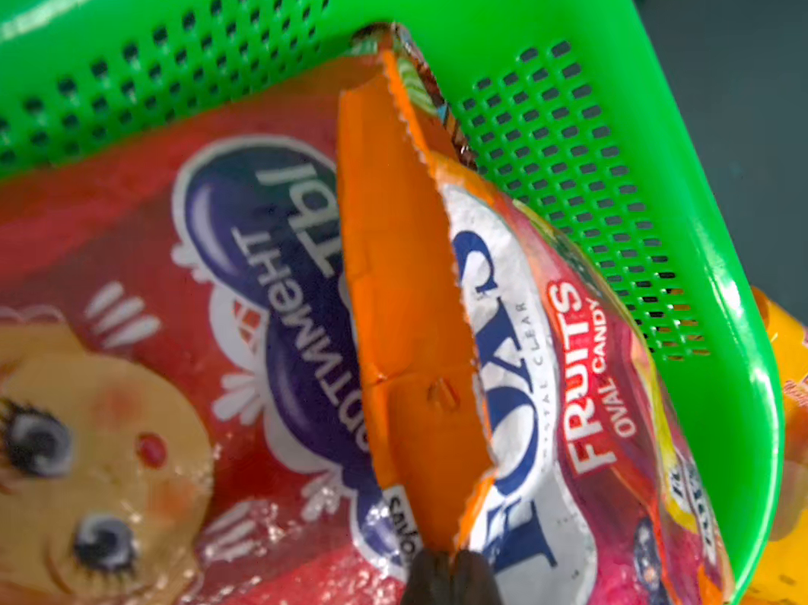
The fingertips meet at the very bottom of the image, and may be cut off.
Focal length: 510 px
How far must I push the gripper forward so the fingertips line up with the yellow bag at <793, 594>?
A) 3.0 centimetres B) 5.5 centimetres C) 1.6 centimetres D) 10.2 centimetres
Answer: D
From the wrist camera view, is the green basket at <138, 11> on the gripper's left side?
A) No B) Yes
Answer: B
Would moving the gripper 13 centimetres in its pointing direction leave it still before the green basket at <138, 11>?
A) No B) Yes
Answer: A
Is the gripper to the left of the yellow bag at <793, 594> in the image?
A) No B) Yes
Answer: B
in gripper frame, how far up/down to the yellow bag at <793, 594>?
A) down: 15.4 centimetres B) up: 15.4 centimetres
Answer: A
